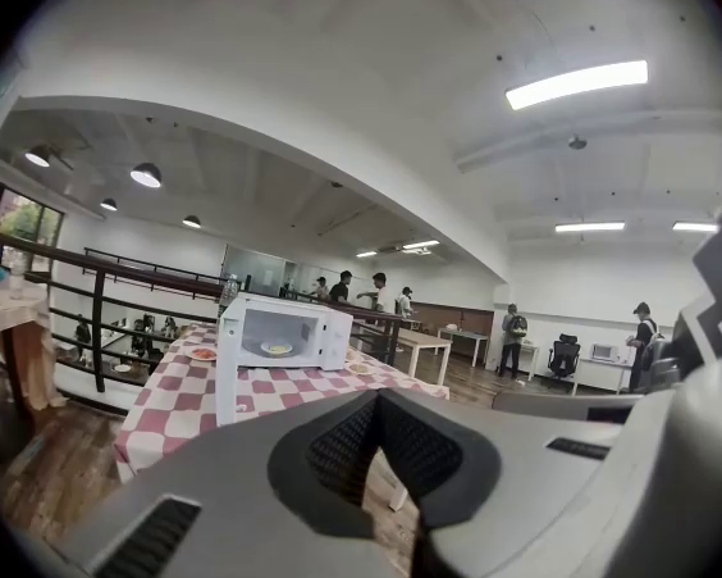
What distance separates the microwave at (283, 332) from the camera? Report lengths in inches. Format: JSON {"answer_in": 31.7}
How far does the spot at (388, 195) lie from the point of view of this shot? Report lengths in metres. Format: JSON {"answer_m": 1.813}
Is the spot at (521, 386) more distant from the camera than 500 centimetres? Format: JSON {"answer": false}
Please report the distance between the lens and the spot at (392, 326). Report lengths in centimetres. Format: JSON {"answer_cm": 207.4}
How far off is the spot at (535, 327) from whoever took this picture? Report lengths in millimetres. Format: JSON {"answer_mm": 3336}
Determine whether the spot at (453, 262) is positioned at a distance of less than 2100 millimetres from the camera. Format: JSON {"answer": false}
